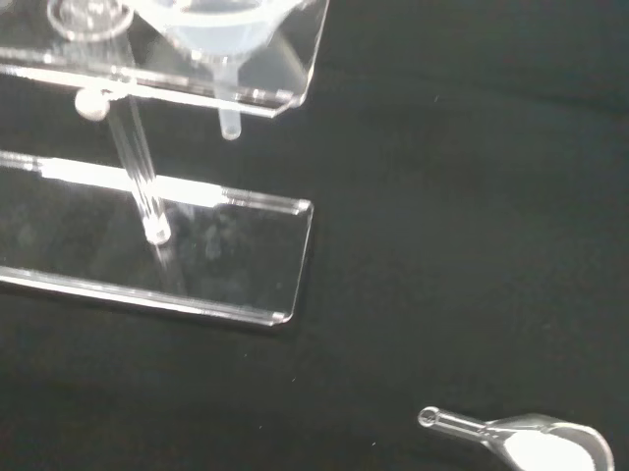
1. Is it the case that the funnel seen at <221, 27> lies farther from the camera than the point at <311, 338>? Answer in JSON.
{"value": false}
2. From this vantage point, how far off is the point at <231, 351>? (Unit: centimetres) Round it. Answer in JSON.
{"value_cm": 37}
